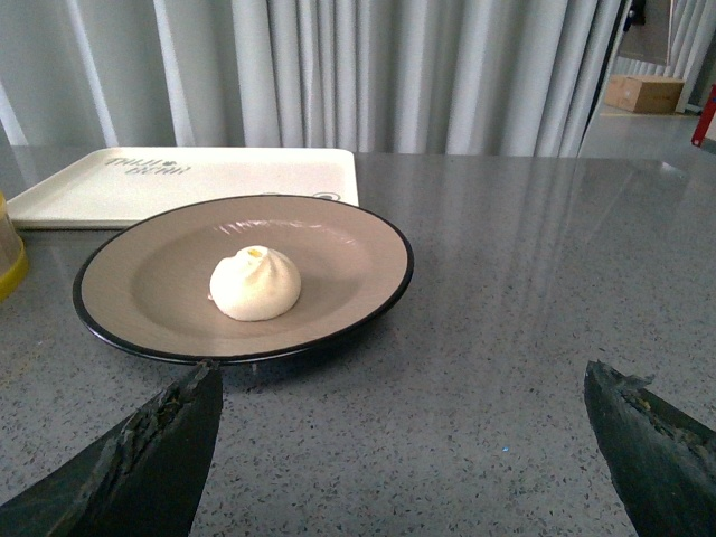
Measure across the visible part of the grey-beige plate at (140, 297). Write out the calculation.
Real span: about 21.0 cm
Edges: (73, 296), (413, 262)
Apparent span = sqrt((413 - 73)^2 + (296 - 262)^2) = 342 px
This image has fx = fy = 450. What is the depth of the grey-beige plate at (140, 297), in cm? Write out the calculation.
Distance = focal length * real span / apparent span = 450 * 21.0 / 342 = 27.6 cm
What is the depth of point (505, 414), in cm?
25.2
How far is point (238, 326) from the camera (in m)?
0.279
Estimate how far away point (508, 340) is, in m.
0.310
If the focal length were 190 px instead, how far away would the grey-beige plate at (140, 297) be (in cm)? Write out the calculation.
Distance = focal length * real span / apparent span = 190 * 21.0 / 342 = 11.7 cm
